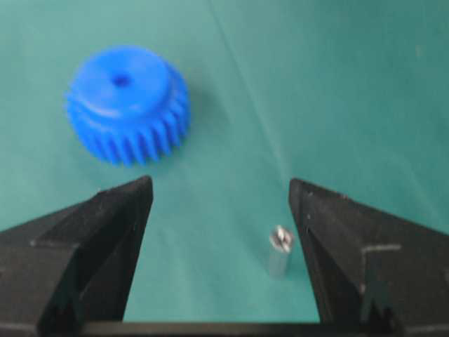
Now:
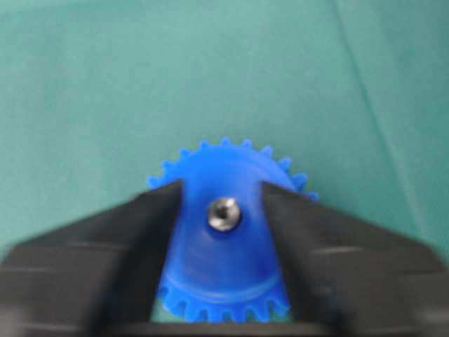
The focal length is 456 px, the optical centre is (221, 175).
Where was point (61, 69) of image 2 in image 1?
[20, 33]
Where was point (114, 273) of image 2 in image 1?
on the gripper
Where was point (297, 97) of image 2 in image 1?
[178, 38]
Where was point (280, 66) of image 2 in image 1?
[167, 22]
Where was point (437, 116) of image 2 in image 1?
[267, 41]
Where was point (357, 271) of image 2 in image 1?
on the gripper
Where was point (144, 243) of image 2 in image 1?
on the gripper
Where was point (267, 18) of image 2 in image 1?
out of view
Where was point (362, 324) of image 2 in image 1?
on the gripper
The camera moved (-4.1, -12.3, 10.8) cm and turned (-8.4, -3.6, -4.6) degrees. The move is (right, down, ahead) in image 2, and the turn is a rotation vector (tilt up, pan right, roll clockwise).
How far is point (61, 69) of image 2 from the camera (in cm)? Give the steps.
Match in image 1: (20, 33)
Lens distortion: small
With the camera's turn undone = (20, 33) rotated by (8.4, 3.6, 4.6) degrees = (57, -55)
Disparity in y = -55 − 69 = -124 px
Pixels from centre = -55 − 175 = -230 px
Depth = (focal length × move down − pixels from centre × move ahead) / disparity = (456 × (-12.3) − (-230) × 10.8) / (-124) = (-5608.8 − (-2484)) / (-124) = -3124.8 / (-124) = 25.2 cm
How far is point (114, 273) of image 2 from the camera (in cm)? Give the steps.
Match in image 1: it moves with the camera, so can't triangulate
Depth ≈ 10.0 cm
